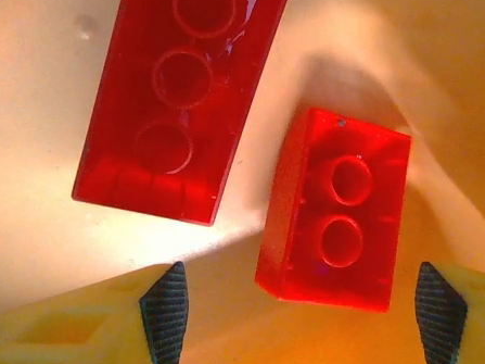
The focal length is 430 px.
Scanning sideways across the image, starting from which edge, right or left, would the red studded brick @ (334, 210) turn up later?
Left
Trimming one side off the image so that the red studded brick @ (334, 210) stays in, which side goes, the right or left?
Left
